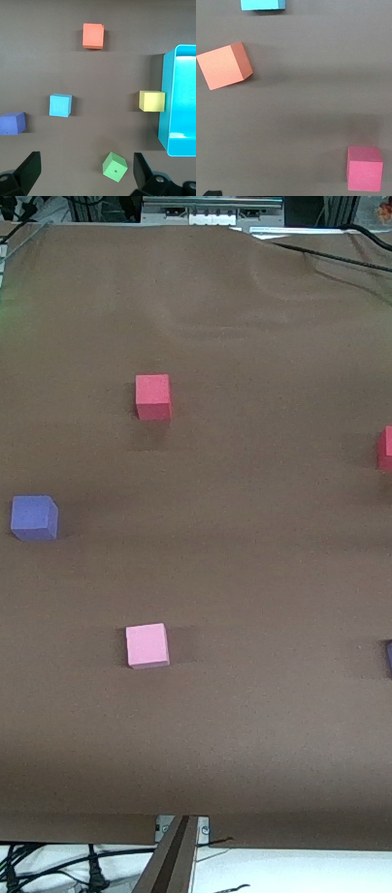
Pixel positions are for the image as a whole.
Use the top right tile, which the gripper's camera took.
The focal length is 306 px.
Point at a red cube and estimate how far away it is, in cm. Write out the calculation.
Location: (363, 167)
Edge pixels: (363, 190), (365, 146)
Span in the image = sqrt((365 - 363)**2 + (190 - 146)**2) = 44 px
Actual span ~ 8.0 cm
Distance = focal length * actual span / span in the image = 306 * 8.0 / 44 = 55.6 cm
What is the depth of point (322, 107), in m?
0.568
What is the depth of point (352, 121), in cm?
57.6
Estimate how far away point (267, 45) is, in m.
0.539
